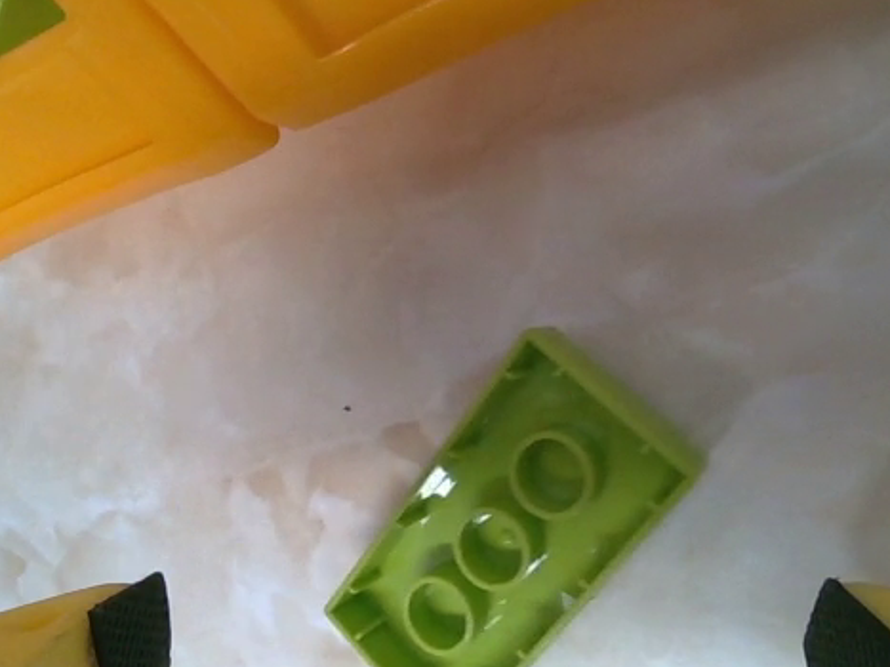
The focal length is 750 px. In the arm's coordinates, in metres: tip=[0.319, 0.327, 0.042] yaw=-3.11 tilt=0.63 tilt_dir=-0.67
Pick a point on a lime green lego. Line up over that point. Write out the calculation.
Lime green lego: pixel (517, 530)
Spot straight below the gripper: (561, 560)
Error right in the picture: about -0.005 m
Error up in the picture: about 0.005 m
Picture right, in the arm's axes = (cos(yaw), sin(yaw)) = (cos(-3.11), sin(-3.11)) = (-1.000, -0.032)
Picture up, in the arm's axes = (-sin(yaw), cos(yaw)) = (0.032, -1.000)
Move = error right * picture right + error up * picture up = -0.005 * (-1.000, -0.032) + 0.005 * (0.032, -1.000) = (0.005, -0.005) m
Target = tip + move = (0.319, 0.327) + (0.005, -0.005) = (0.324, 0.322) m
Distance to move = sqrt(0.005^2 + (-0.005)^2) = 0.007 m
Lined up before the move (within 0.02 m)? 0.007 < 0.02, so yes
